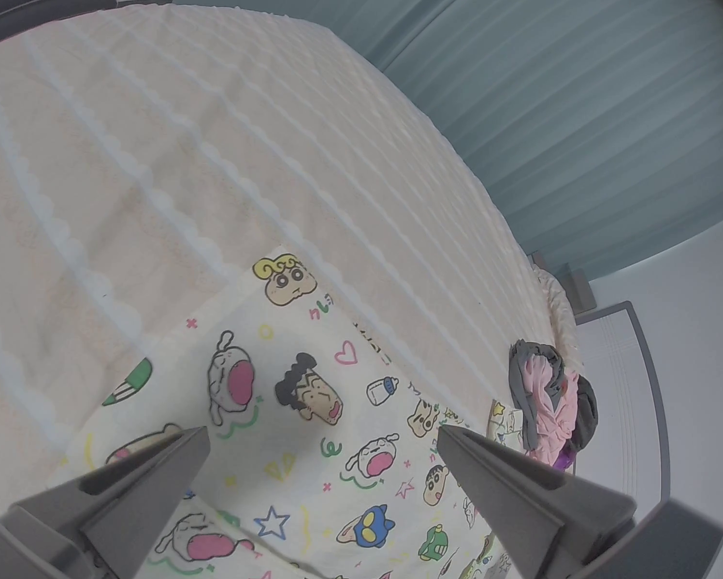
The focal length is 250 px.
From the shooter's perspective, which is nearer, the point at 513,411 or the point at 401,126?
the point at 513,411

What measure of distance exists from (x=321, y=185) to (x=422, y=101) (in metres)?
1.184

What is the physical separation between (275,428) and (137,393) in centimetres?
9.3

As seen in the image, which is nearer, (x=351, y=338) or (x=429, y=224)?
(x=351, y=338)

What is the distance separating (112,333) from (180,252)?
0.074m

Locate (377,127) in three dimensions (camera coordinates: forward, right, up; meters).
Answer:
(0.493, 0.043, 0.343)

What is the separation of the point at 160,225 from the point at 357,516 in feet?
0.910

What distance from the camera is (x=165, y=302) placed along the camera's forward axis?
0.133m

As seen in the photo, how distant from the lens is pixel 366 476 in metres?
0.180

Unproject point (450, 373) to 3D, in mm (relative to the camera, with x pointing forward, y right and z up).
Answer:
(320, 121, -108)

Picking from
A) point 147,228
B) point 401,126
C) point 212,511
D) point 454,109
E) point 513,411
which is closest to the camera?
point 212,511

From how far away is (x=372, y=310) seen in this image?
261 mm

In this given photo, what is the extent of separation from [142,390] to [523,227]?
1687 mm

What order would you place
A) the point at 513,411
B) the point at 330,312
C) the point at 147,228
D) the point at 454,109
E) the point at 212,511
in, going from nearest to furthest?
the point at 212,511, the point at 147,228, the point at 330,312, the point at 513,411, the point at 454,109

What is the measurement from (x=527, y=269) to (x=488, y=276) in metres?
0.580

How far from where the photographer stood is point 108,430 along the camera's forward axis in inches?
3.15

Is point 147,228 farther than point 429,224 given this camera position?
No

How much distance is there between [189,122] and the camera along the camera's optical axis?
0.194 m

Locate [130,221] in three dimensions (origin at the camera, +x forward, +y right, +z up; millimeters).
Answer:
(131, -161, 53)

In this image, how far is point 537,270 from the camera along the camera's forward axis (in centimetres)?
120.8

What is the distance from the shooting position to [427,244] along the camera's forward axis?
40.9cm

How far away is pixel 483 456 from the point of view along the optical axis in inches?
2.55

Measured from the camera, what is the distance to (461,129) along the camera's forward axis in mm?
1121
